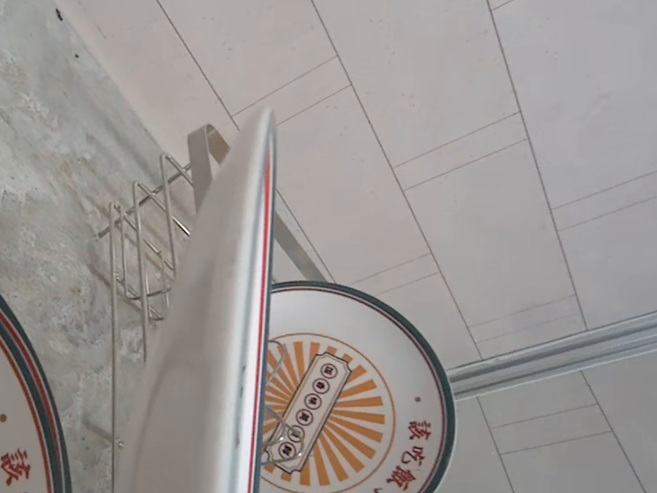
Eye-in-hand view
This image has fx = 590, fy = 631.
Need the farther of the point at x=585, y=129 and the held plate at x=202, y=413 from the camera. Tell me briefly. It's the point at x=585, y=129.
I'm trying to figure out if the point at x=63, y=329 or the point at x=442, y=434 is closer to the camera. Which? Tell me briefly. The point at x=63, y=329 sits closer.
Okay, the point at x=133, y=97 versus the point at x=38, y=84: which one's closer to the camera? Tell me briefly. Should be the point at x=38, y=84.
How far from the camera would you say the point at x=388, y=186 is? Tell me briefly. Maybe 78.0 centimetres.
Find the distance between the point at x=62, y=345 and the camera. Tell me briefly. Roughly 33.2 centimetres.
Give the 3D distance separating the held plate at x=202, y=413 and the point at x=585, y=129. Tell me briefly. It's about 75.9 centimetres.
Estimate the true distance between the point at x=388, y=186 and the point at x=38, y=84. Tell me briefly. Roughly 46.4 centimetres in a straight line.
